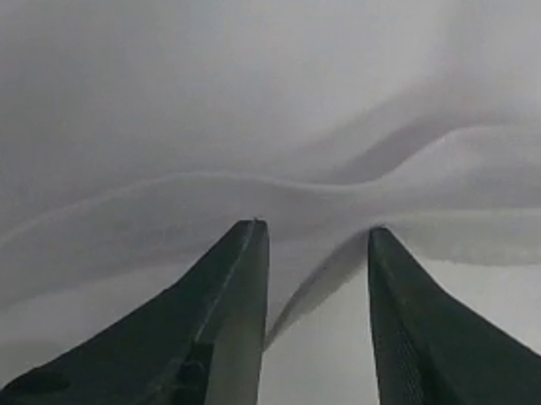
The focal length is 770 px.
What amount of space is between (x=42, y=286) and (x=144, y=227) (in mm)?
24

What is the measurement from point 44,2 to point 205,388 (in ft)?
0.31

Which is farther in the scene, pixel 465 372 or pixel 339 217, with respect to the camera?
pixel 339 217

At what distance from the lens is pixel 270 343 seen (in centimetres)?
17.9

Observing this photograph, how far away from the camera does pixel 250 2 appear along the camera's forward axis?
0.15 m

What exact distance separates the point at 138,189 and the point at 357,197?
0.05 m

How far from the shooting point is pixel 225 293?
0.11 meters

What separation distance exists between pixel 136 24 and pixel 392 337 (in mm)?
82

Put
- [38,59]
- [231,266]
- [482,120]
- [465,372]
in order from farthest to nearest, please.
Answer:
[482,120] > [38,59] > [231,266] > [465,372]

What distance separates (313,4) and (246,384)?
0.08 metres

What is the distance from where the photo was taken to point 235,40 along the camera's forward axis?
0.15 metres

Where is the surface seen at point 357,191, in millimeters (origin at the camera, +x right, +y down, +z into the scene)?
(19, -2, 166)

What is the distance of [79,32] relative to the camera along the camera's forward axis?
14.9cm

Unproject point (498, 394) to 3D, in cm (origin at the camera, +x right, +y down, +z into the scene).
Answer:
(2.1, 1.8, 7.2)

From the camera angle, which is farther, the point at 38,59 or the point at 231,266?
the point at 38,59

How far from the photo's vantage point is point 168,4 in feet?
0.49

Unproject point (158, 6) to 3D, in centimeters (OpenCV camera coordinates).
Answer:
(-2.2, -3.8, 15.0)

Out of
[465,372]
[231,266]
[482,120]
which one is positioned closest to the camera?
[465,372]

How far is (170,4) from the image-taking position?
0.491 feet

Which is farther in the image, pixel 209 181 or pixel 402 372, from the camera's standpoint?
pixel 209 181

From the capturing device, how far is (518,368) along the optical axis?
0.08 metres

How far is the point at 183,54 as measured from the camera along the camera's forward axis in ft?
0.51

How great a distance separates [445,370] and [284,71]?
0.09 meters
